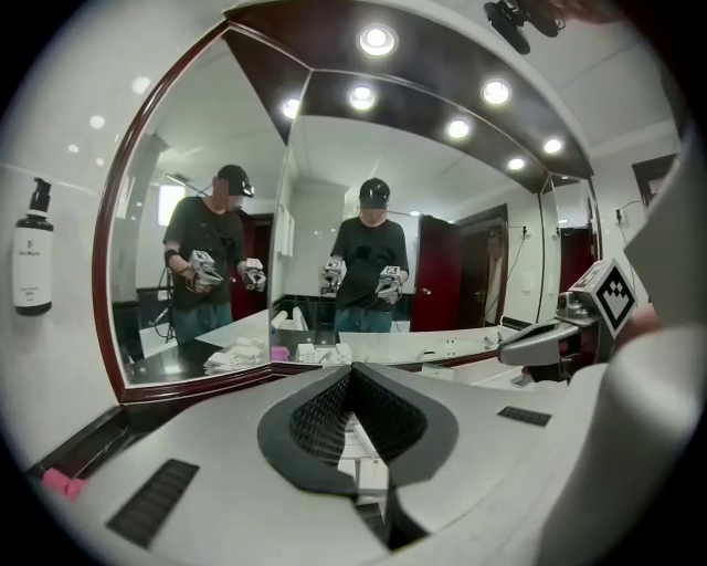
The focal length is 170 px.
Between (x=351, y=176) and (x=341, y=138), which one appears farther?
(x=351, y=176)

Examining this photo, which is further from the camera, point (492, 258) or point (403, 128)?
point (492, 258)

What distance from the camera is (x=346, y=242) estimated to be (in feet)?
3.581

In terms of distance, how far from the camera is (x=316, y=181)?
66.18 inches

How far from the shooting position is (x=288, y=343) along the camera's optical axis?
0.847 metres

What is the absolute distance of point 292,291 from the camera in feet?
5.793

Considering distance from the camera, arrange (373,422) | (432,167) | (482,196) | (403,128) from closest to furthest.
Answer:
(373,422), (403,128), (432,167), (482,196)

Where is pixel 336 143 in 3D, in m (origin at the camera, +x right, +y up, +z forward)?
(-0.096, 1.081, 1.100)

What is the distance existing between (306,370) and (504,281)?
5.902 ft

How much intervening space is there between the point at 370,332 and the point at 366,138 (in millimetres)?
1416

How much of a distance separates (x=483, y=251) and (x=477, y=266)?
196 millimetres

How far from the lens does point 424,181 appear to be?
1463 mm

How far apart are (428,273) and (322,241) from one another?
4.030ft

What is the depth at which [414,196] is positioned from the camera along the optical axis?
1.757 m

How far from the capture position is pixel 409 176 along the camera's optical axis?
141.7cm

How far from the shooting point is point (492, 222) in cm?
137.1

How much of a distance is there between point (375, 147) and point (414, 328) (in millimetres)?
1809

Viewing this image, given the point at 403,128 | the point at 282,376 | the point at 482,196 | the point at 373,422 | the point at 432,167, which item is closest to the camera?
the point at 373,422

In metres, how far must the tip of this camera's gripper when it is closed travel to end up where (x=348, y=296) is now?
0.988

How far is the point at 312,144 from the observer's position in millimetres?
1108

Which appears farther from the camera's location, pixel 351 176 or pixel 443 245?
pixel 443 245

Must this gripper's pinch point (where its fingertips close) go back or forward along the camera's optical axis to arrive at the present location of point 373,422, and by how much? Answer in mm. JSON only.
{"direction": "back", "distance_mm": 30}

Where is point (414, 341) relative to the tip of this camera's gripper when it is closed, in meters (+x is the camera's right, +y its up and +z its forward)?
(0.406, -0.330, 0.859)

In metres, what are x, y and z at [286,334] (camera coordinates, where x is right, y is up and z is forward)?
(-0.380, -0.336, 0.964)

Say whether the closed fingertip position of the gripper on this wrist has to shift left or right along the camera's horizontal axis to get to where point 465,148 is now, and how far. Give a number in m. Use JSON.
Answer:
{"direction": "right", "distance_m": 0.695}

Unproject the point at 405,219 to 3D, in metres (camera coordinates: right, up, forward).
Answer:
(0.759, 0.800, 2.069)

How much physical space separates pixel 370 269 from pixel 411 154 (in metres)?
1.024
